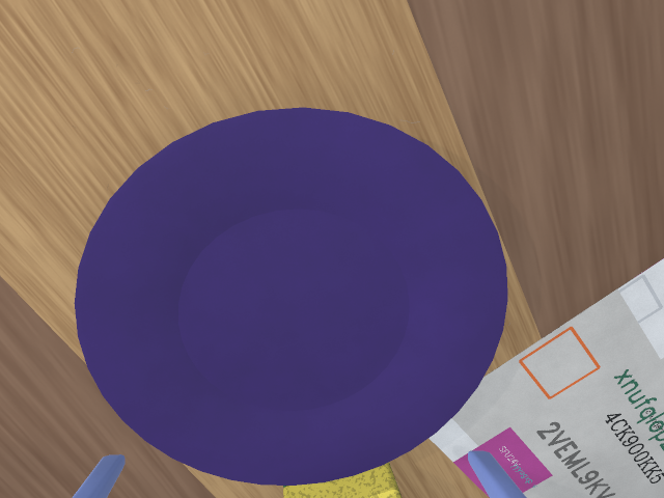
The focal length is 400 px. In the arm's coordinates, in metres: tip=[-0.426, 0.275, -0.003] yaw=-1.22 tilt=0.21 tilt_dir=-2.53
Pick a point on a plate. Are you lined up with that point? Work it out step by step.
Plate: pixel (291, 297)
Spot straight below the gripper: (283, 304)
Error right in the image ≈ 0.004 m
Error up in the image ≈ 0.004 m
Image right, in the arm's axes = (cos(yaw), sin(yaw)) = (cos(-1.22), sin(-1.22)) = (0.344, -0.939)
Image up, in the arm's axes = (-sin(yaw), cos(yaw)) = (0.939, 0.344)
Move = error right * image right + error up * image up = 0.004 * (0.344, -0.939) + 0.004 * (0.939, 0.344) = (0.005, -0.002) m
Goal = tip + move = (-0.426, 0.275) + (0.005, -0.002) = (-0.421, 0.273) m
Length of the move = sqrt(0.005^2 + (-0.002)^2) = 0.005 m
Lined up (within 0.02 m)? 0.005 < 0.02, so yes
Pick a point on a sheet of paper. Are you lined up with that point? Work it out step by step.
Sheet of paper: pixel (617, 391)
Spot straight below the gripper: (283, 304)
Error right in the image ≈ 0.207 m
Error up in the image ≈ -0.074 m
Image right, in the arm's axes = (cos(yaw), sin(yaw)) = (cos(-1.22), sin(-1.22)) = (0.344, -0.939)
Image up, in the arm's axes = (-sin(yaw), cos(yaw)) = (0.939, 0.344)
Move = error right * image right + error up * image up = 0.207 * (0.344, -0.939) + (-0.074) * (0.939, 0.344) = (0.002, -0.220) m
Goal = tip + move = (-0.426, 0.275) + (0.002, -0.220) = (-0.424, 0.055) m
Length of the move = sqrt(0.002^2 + (-0.220)^2) = 0.220 m
Lined up (within 0.02 m)? 0.220 >= 0.02, so no
